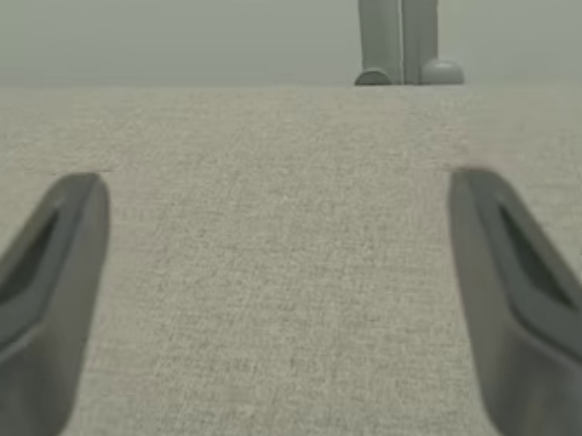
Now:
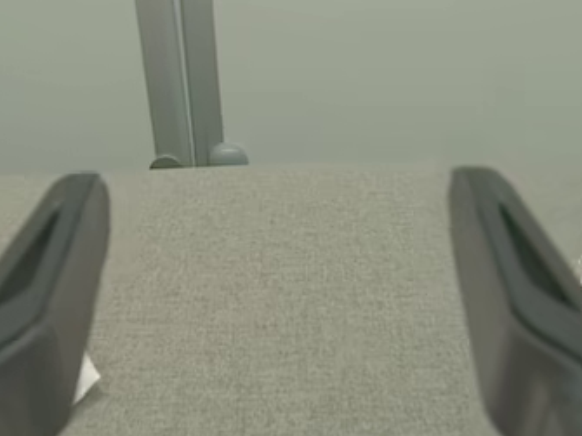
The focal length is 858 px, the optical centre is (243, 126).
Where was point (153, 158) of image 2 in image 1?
[360, 71]
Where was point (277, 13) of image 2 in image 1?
out of view
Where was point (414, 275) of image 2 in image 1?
out of view
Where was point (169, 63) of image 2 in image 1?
out of view
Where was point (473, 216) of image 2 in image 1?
on the gripper
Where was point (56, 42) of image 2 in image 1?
out of view
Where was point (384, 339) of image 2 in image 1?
out of view
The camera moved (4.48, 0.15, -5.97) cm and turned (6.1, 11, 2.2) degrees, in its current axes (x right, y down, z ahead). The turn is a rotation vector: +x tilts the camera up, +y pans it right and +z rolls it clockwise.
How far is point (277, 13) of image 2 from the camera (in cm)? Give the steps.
Same point in image 1: out of view, so can't triangulate
Depth by eye ≈ 83.5 cm
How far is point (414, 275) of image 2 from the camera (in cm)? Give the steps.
Same point in image 1: out of view, so can't triangulate
Depth by eye ≈ 40.6 cm
